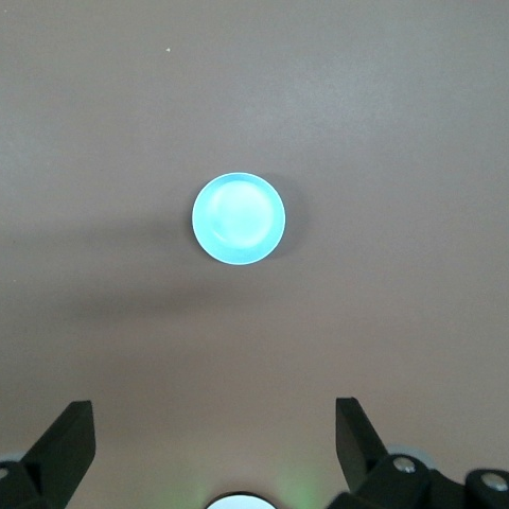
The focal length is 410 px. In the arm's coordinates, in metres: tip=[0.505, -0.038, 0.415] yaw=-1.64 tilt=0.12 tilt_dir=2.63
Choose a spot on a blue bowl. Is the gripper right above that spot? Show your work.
Blue bowl: pixel (238, 209)
Going straight down, the gripper lands at: (247, 230)
Offset right in the picture ≈ -0.012 m
Offset up in the picture ≈ 0.029 m
Picture right, in the arm's axes = (cos(yaw), sin(yaw)) = (cos(-1.64), sin(-1.64)) = (-0.069, -0.998)
Picture up, in the arm's axes = (-sin(yaw), cos(yaw)) = (0.998, -0.069)
Move = offset right * picture right + offset up * picture up = -0.012 * (-0.069, -0.998) + 0.029 * (0.998, -0.069) = (0.030, 0.010) m
Goal = tip + move = (0.505, -0.038) + (0.030, 0.010) = (0.535, -0.028) m
Length of the move = sqrt(0.030^2 + 0.010^2) = 0.032 m
Lined up (within 0.02 m)? 0.032 >= 0.02, so no
